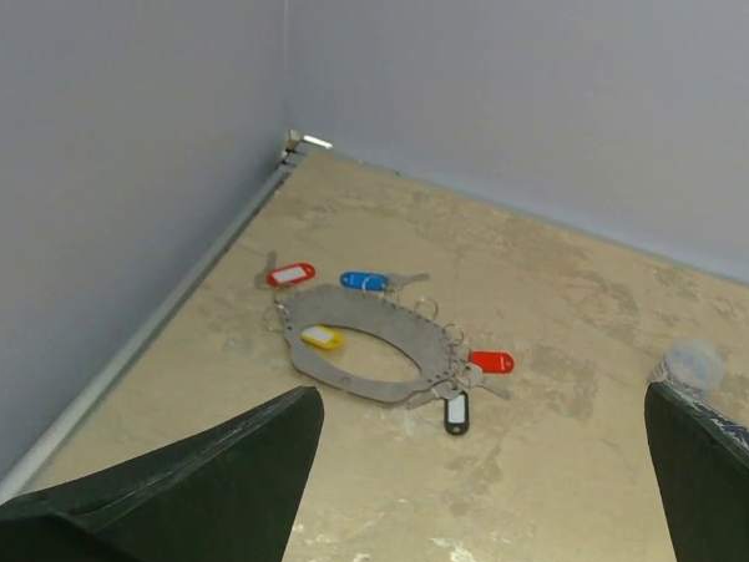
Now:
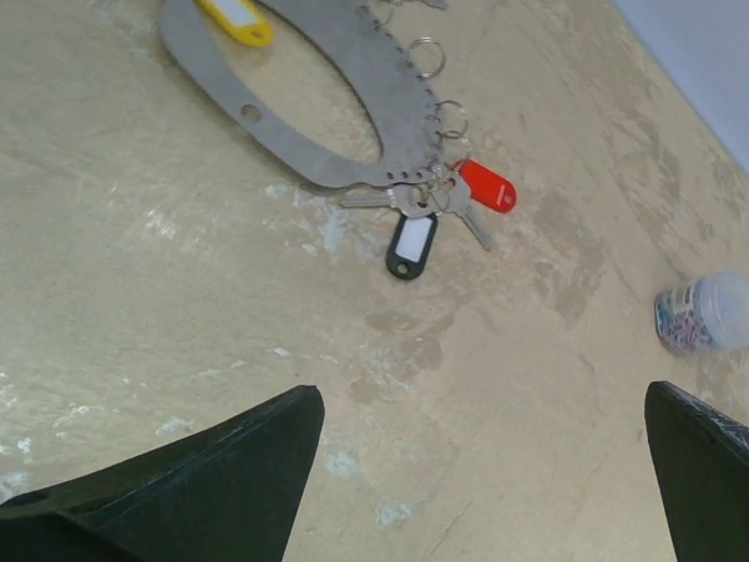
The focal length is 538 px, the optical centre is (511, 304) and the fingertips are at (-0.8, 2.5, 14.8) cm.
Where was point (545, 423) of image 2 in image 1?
[593, 492]
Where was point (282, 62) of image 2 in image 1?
[352, 349]
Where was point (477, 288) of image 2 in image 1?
[509, 423]
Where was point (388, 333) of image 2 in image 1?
[461, 469]
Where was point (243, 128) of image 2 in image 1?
[344, 390]
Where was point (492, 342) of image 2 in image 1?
[533, 452]
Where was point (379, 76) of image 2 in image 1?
[404, 331]
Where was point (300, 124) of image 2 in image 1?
[371, 375]
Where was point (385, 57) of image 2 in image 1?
[404, 320]
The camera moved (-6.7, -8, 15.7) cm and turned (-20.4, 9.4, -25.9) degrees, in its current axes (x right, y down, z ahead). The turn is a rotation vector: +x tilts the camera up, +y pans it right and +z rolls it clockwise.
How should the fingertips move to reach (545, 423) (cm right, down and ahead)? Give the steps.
Match in image 1: (593, 492)
Lens distortion: small
Without the rotation = (593, 492) rotated by (20.4, -9.4, 25.9) degrees = (461, 295)
Shift in y = 295 - 423 = -128 px
Pixels from centre = 295 - 304 = -9 px
Depth = (focal length · move down - pixels from centre · move ahead) / shift = (538 · (-8) - (-9) · 15.7) / (-128) = (-4304 - (-141.3)) / (-128) = -4162.7 / (-128) = 32.5 cm
Right of the camera = (x - centre x) · depth / focal length = (545 - 511) · 32.5 / 538 = 2.1 cm
Down from the camera = (y - centre y) · depth / focal length = (423 - 304) · 32.5 / 538 = 7.2 cm
Offset = (right, down, depth) - fingertips = (2.1, 7.2, 32.5) - (-0.8, 2.5, 14.8) = (2.9, 4.7, 17.7) cm
Between the fingers? no
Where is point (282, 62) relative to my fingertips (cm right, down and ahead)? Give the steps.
Match in image 1: (352, 349)
Lens distortion: small, but there's too little parallax to triangulate reliably
Depth ≈ 27.4 cm
Right of the camera ≈ -11.8 cm
Down from the camera ≈ -12.4 cm
Offset = (right, down, depth) - fingertips = (-11.8, -12.4, 27.4) - (-0.8, 2.5, 14.8) = (-11.0, -14.9, 12.6) cm
Between the fingers? no
